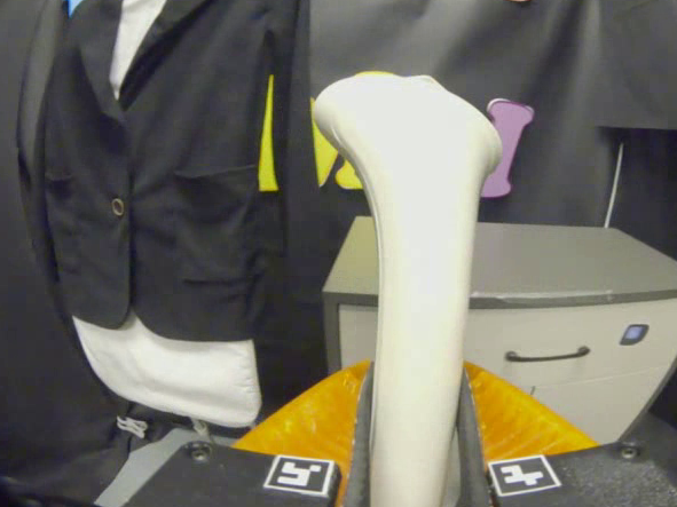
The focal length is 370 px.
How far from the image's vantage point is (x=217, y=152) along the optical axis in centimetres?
41.1

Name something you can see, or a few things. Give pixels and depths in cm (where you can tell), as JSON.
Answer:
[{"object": "white shirt", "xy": [176, 372], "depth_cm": 47.3}, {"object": "jacket", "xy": [171, 143], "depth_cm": 40.5}, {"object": "garment steamer", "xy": [417, 258]}, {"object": "grey drawer cabinet", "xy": [549, 315], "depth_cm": 36.3}]

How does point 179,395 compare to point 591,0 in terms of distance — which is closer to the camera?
point 179,395

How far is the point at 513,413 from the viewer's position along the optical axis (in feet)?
0.309

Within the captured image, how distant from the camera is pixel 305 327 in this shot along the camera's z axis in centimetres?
53.3

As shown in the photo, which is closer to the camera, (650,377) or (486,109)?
(650,377)

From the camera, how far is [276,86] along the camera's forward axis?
0.413 m

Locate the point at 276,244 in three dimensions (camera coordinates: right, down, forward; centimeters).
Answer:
(-8.0, -1.2, 47.2)

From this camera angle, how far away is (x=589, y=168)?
781 mm

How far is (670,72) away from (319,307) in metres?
0.851

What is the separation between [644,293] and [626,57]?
27.78 inches

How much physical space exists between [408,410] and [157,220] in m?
0.421

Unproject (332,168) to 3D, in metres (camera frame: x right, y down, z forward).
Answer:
(-0.018, -0.225, 0.844)

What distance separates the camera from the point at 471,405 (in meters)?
0.104

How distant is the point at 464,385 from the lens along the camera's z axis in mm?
117

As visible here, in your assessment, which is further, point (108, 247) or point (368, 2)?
point (368, 2)

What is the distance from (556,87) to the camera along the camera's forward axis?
74.5 cm

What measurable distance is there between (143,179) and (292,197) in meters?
0.201
